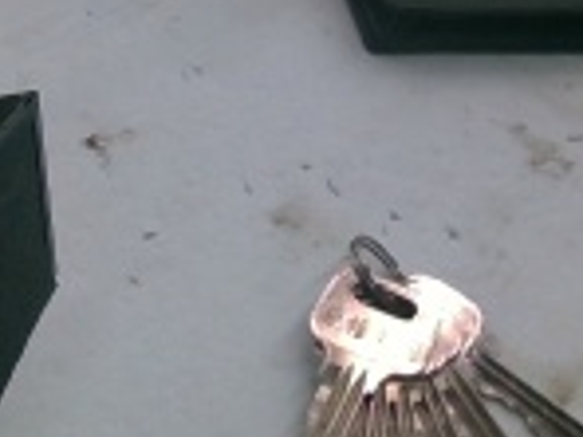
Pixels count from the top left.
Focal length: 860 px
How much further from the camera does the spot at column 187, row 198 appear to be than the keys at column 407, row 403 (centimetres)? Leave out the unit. 3.1
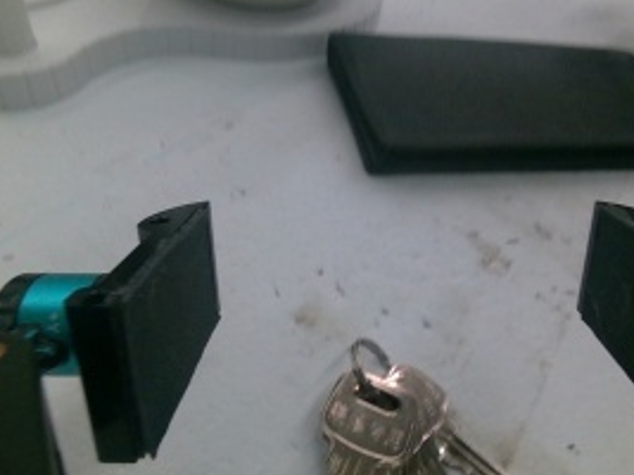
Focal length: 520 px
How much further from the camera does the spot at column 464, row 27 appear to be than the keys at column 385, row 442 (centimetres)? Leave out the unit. 19.5
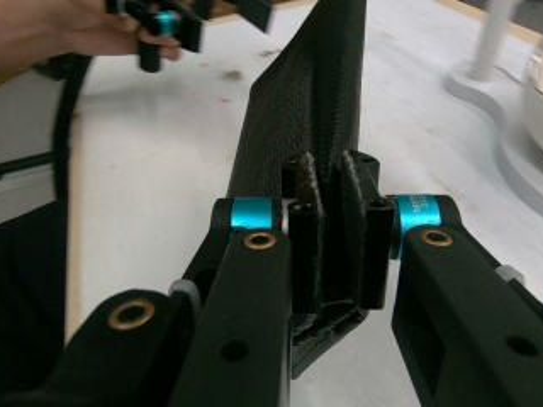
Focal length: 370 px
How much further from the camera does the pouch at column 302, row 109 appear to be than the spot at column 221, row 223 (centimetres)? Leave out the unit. 5.5
